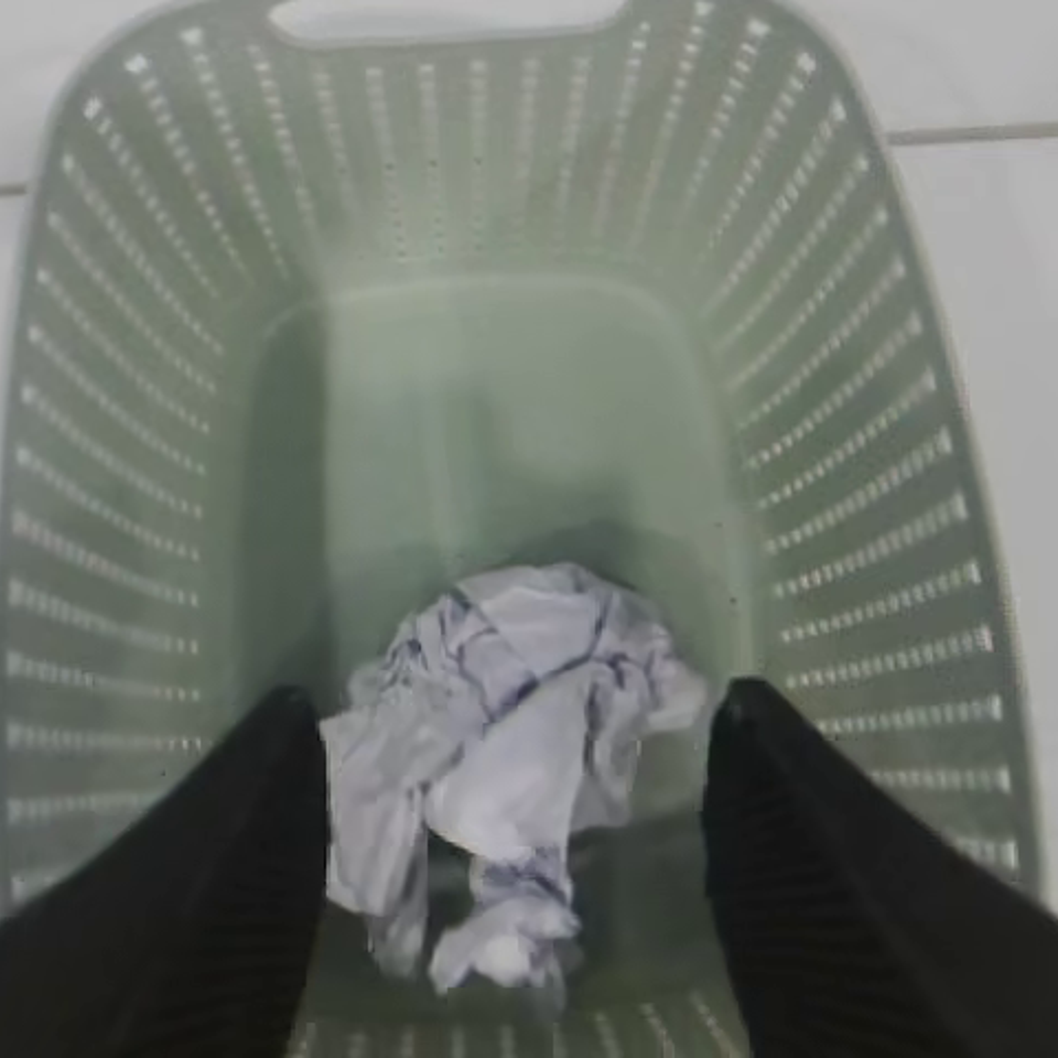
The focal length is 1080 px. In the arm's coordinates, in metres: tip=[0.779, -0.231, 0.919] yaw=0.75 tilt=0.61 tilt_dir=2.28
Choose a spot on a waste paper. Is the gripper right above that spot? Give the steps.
Waste paper: at (497, 761)
Where the gripper would land: (492, 704)
Gap right in the image ≈ 0.000 m
Gap up in the image ≈ -0.010 m
Image right, in the arm's axes = (cos(yaw), sin(yaw)) = (cos(0.75), sin(0.75)) = (0.732, 0.682)
Image up, in the arm's axes = (-sin(yaw), cos(yaw)) = (-0.682, 0.732)
Move = gap right × image right + gap up × image up = 0.000 × (0.732, 0.682) + (-0.010) × (-0.682, 0.732) = (0.007, -0.007) m
Target = tip + move = (0.779, -0.231) + (0.007, -0.007) = (0.786, -0.238) m
Distance to move = √(0.007² + (-0.007)²) = 0.010 m
Lined up (within 0.02 m)? 0.010 < 0.02, so yes
